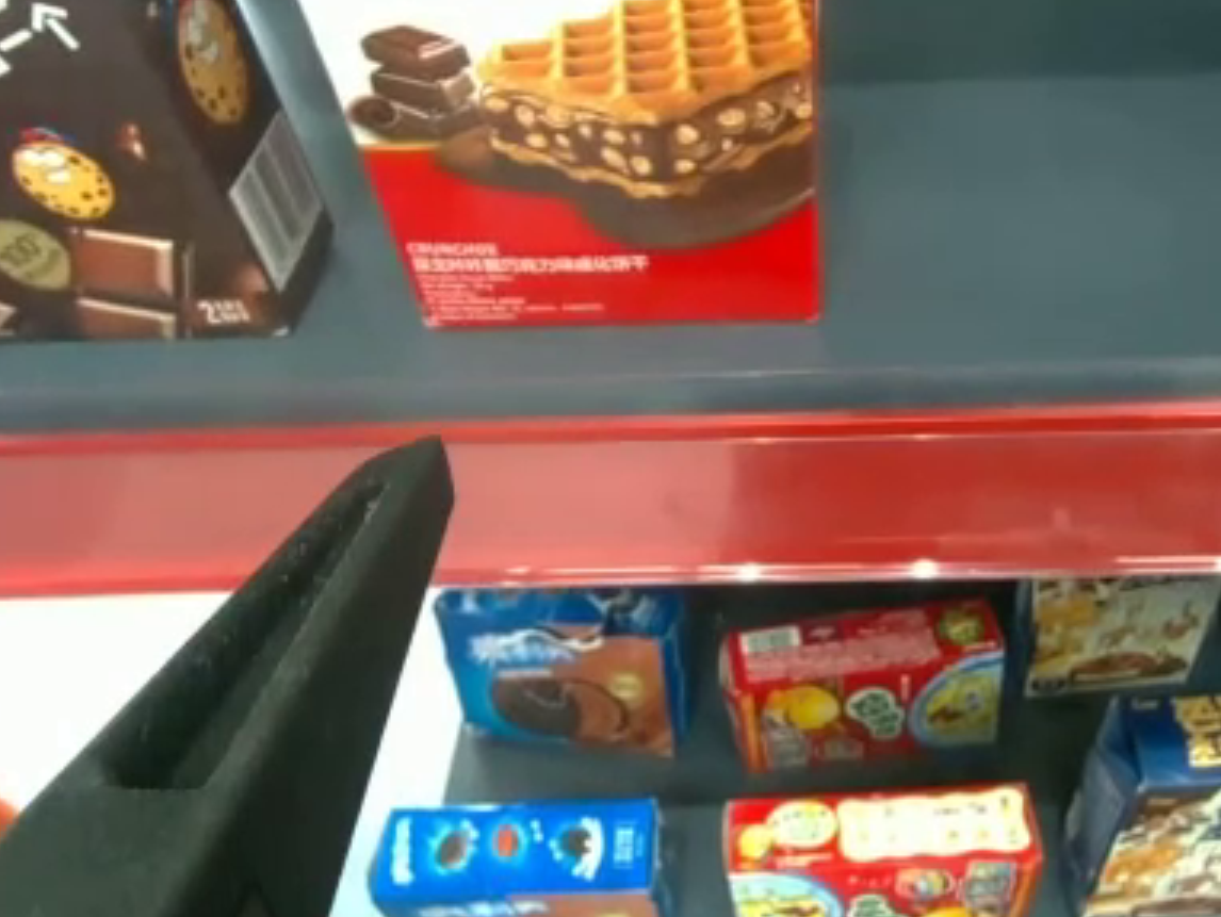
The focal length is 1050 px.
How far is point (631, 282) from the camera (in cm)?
23.7
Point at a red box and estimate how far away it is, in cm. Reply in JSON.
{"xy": [602, 116], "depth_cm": 20.9}
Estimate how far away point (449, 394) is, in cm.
23.4
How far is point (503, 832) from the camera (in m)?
0.498
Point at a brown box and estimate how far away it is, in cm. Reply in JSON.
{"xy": [39, 132], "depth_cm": 21.2}
